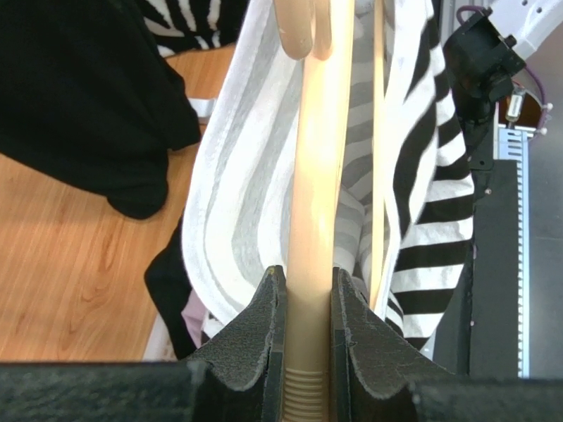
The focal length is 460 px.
[request] From this vantage point, how far off is the spot at pixel (550, 115)?
[A] 1.282 m
[B] 0.620 m
[reply] B
[request] How far into the scene is the spot at pixel (190, 22), counting from the camera?
[A] 1.237 m
[B] 0.682 m
[C] 0.208 m
[D] 0.376 m
[reply] B
[request] Camera-to-spot at pixel (32, 103) range?
[A] 0.735 m
[B] 0.483 m
[reply] B
[request] Are the camera and the spot at pixel (208, 98) more than 0.3 m apart?
[A] Yes
[B] No
[reply] A
